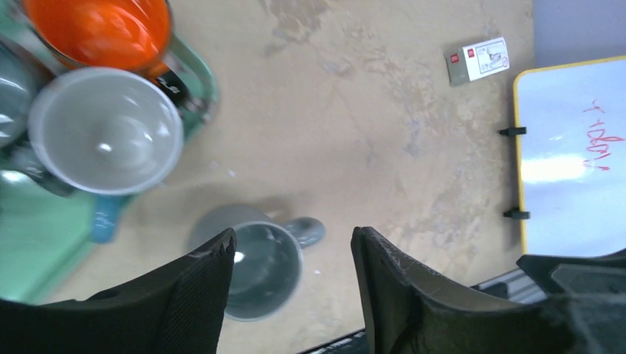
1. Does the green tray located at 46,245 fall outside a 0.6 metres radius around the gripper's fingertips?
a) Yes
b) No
b
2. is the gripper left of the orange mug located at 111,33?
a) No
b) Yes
a
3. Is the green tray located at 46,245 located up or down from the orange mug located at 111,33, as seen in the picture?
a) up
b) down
b
